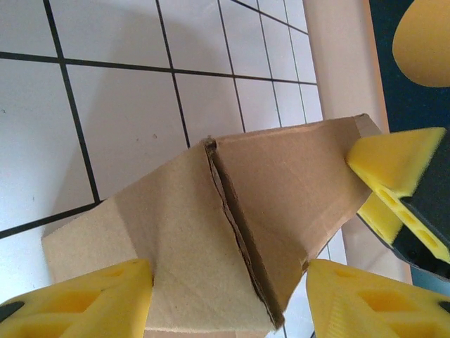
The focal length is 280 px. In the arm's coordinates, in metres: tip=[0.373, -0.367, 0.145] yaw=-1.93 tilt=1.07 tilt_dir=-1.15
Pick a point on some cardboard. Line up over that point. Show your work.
Cardboard: at (228, 221)
Where the gripper would land: (227, 272)
Error right in the image ≈ -0.010 m
Error up in the image ≈ 0.016 m
Image right, in the arm's axes = (cos(yaw), sin(yaw)) = (cos(-1.93), sin(-1.93)) = (-0.352, -0.936)
Image up, in the arm's axes = (-sin(yaw), cos(yaw)) = (0.936, -0.352)
Move = error right * image right + error up * image up = -0.010 * (-0.352, -0.936) + 0.016 * (0.936, -0.352) = (0.018, 0.004) m
New position = tip + move = (0.373, -0.367) + (0.018, 0.004) = (0.391, -0.363) m
Distance to move = sqrt(0.018^2 + 0.004^2) = 0.018 m
Lined up before the move (within 0.02 m)? 0.018 < 0.02, so yes
